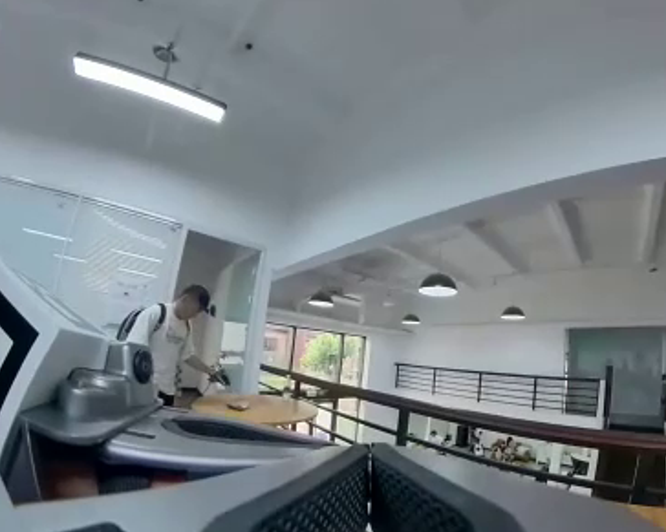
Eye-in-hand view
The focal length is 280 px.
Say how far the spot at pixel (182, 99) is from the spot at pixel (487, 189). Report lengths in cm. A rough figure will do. 204
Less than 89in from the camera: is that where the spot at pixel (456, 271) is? No
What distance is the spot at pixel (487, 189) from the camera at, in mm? 1319
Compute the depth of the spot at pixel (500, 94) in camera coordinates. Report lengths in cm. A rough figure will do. 141
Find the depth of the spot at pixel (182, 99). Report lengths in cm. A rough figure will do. 175
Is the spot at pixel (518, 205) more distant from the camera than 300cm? No
